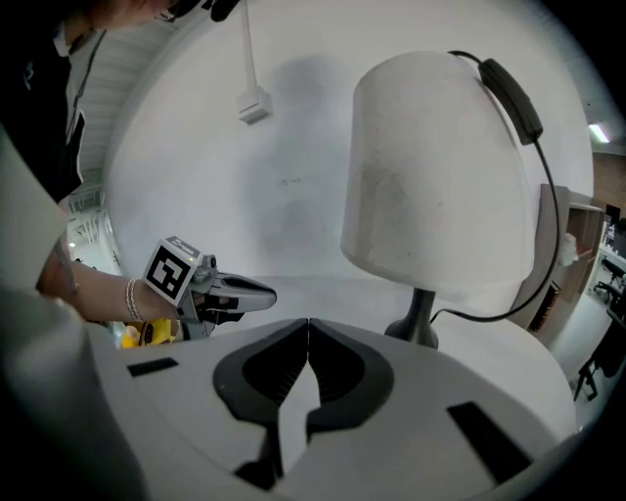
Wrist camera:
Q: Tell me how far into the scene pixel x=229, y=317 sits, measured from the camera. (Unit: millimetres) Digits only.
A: 226
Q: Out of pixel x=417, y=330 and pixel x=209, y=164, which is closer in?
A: pixel x=417, y=330
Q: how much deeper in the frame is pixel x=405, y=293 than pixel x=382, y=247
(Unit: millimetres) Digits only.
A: 244
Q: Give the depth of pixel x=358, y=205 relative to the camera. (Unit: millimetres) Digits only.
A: 115
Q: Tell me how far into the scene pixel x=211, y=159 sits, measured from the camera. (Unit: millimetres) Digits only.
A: 445
